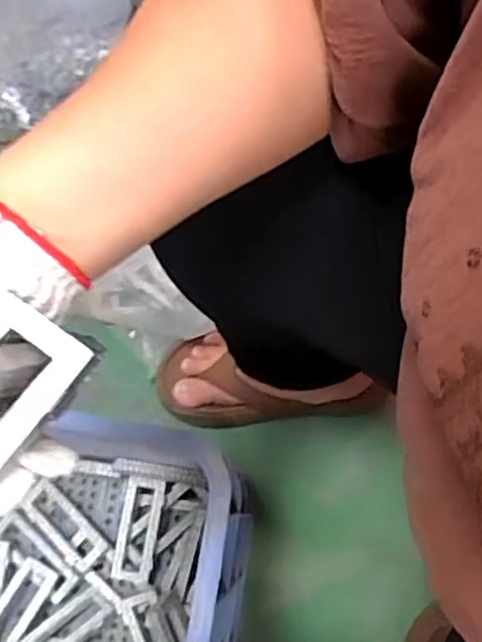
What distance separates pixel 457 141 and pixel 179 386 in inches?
21.27

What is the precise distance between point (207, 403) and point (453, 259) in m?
0.524

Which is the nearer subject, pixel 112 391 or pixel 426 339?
pixel 426 339

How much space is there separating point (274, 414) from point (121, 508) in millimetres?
205

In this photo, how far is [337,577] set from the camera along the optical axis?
27.34 inches

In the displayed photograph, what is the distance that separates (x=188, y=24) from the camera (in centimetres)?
27.4

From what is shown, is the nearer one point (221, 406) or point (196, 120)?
point (196, 120)

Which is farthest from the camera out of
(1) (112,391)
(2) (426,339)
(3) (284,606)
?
(1) (112,391)

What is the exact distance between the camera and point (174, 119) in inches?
10.76

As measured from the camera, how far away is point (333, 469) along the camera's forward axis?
73.6 cm

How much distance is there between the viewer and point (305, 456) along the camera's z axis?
740 mm

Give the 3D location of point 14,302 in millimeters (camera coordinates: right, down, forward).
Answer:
(-84, -6, 254)

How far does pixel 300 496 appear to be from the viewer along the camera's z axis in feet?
2.383

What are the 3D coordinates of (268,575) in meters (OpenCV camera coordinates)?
(0.030, 0.282, 0.691)

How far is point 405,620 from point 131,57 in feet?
2.061

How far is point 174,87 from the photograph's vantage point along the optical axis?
0.272 metres

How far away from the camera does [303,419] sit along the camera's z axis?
0.751 m

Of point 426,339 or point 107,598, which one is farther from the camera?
point 107,598

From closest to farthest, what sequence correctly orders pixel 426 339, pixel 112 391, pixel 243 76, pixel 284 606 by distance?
pixel 426 339 < pixel 243 76 < pixel 284 606 < pixel 112 391

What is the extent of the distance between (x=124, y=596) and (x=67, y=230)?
1.793 feet

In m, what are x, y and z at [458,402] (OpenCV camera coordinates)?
(0.076, 0.029, 0.219)

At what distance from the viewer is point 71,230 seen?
27.3 cm

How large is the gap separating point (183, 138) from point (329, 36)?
69 mm
